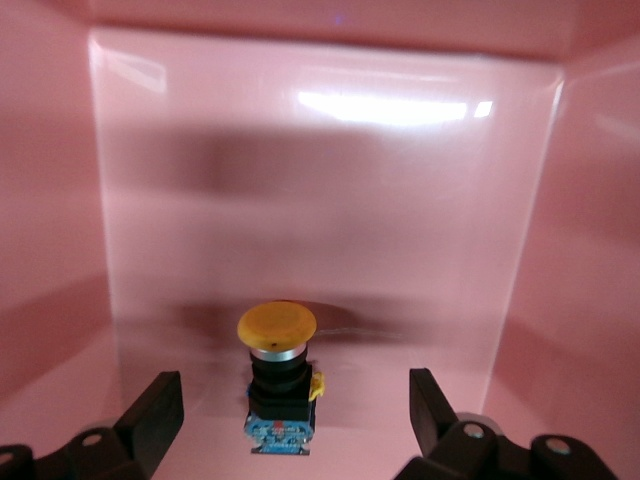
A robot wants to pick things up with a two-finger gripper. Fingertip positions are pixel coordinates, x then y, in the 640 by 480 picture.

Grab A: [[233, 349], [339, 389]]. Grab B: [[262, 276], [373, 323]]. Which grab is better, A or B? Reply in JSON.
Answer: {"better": "A", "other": "misses"}

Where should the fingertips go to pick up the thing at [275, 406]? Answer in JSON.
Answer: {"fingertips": [[233, 373], [343, 376]]}

